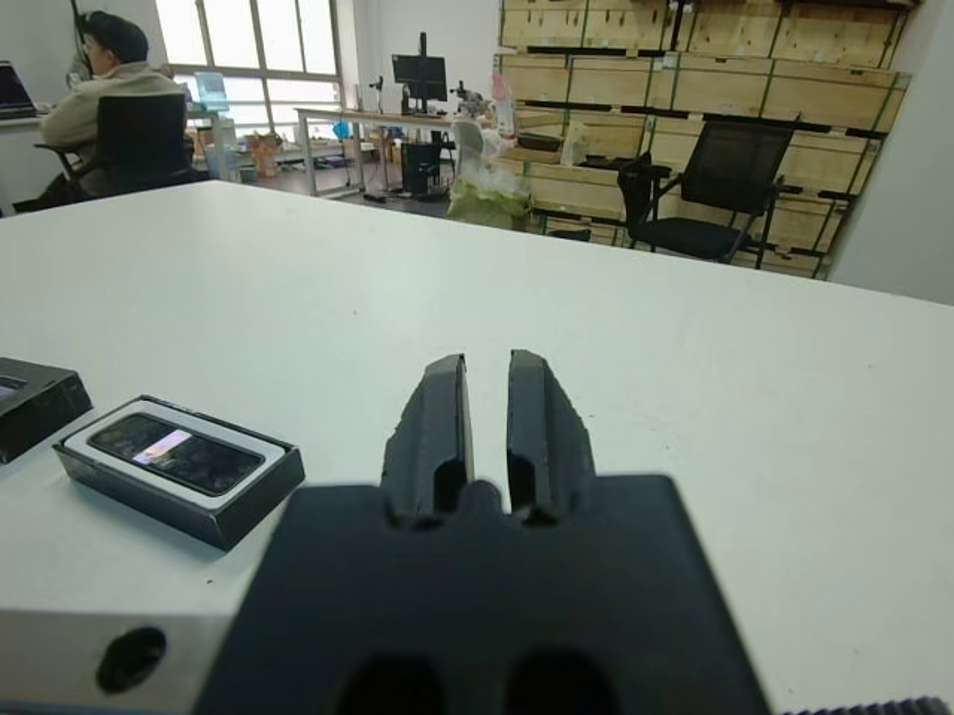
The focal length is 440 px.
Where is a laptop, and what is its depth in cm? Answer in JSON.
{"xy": [24, 107], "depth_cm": 182.5}
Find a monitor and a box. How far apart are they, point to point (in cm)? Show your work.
Monitor: at (422, 73), depth ≈ 320.0 cm
Box: at (40, 398), depth ≈ 23.3 cm
Difference in the image plane ≈ 226.5 cm
Depth difference = 320.0 - 23.3 = 296.7 cm
Total distance = sqrt(difference in the image plane^2 + depth difference^2) = sqrt(226.5^2 + 296.7^2) = 373.3 cm
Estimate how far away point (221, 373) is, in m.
0.302
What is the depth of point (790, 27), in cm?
197.7
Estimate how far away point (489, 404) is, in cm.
28.9
